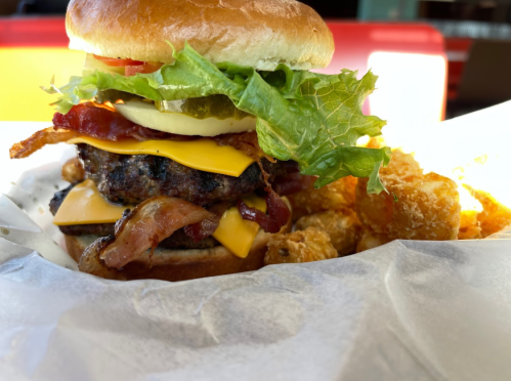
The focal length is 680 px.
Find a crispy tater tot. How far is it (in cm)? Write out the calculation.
Pixel: (411, 203)
Edges: (356, 192), (459, 213)
Span in the image = √((459 - 356)² + (213 - 192)²) = 105 px
Actual span ≈ 4.4 cm
Distance = focal length · actual span / span in the image = 680 · 4.4 / 105 = 28.5 cm
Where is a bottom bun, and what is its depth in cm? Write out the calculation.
Pixel: (181, 260)
Edges: (69, 252), (263, 262)
Span in the image = √((263 - 69)² + (262 - 252)²) = 194 px
Actual span ≈ 8.7 cm
Distance = focal length · actual span / span in the image = 680 · 8.7 / 194 = 30.5 cm
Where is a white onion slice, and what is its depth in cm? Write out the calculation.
Pixel: (180, 121)
Edges: (116, 109), (254, 129)
Span in the image = √((254 - 116)² + (129 - 109)²) = 139 px
Actual span ≈ 6.1 cm
Distance = focal length · actual span / span in the image = 680 · 6.1 / 139 = 29.8 cm
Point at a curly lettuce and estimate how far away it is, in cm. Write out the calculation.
Pixel: (274, 102)
Edges: (50, 87), (388, 149)
Span in the image = √((388 - 50)² + (149 - 87)²) = 344 px
Actual span ≈ 14.3 cm
Distance = focal length · actual span / span in the image = 680 · 14.3 / 344 = 28.3 cm
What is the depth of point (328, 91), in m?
0.288
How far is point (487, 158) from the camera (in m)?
0.333
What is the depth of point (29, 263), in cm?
25.2
